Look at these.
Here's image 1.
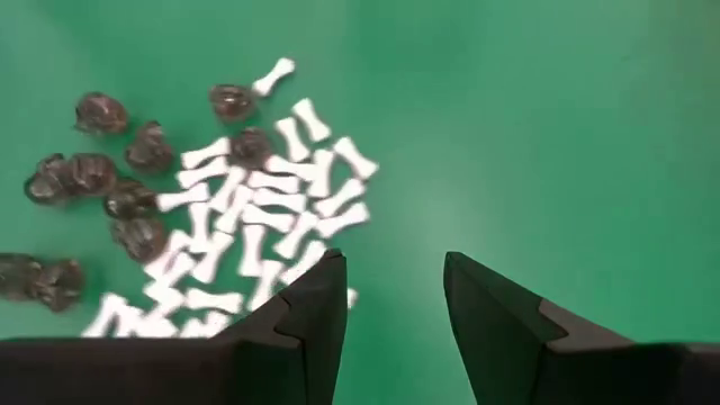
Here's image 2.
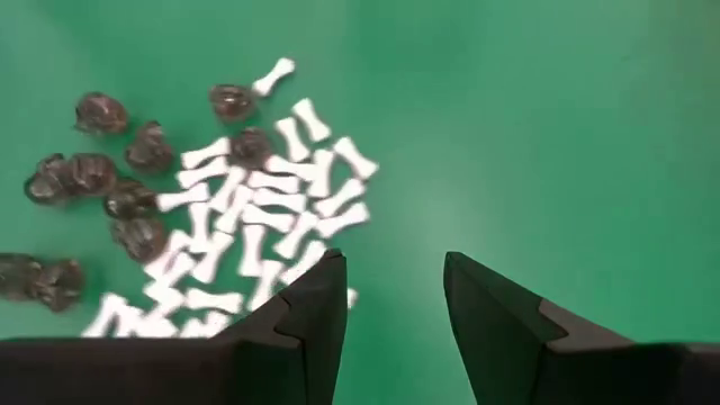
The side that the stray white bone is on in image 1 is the left.
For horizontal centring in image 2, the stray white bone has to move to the right.
